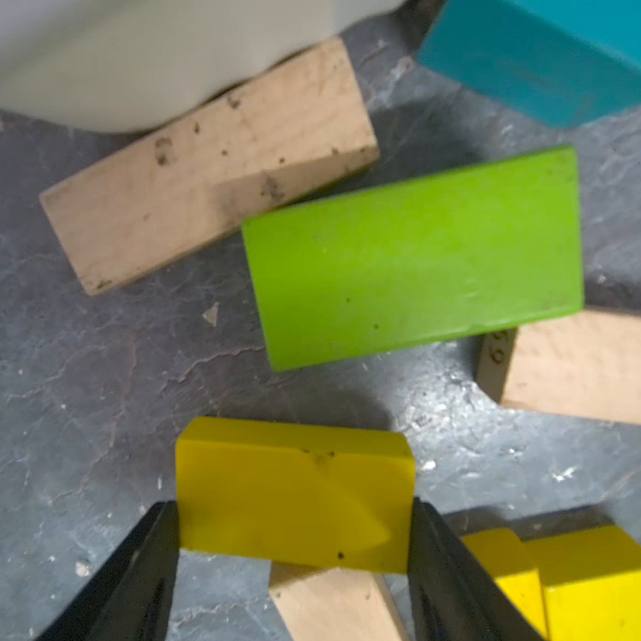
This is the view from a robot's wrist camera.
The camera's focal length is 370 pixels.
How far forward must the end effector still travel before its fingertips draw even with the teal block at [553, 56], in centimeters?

The teal block at [553, 56] is 1.6 cm ahead.

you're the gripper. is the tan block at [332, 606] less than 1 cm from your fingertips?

no

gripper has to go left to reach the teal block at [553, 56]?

no

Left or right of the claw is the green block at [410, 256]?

I'm going with right.

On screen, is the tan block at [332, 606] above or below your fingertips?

In the shot, the tan block at [332, 606] is below the fingertips.

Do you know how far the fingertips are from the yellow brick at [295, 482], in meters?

The fingertips are 0.016 m from the yellow brick at [295, 482].

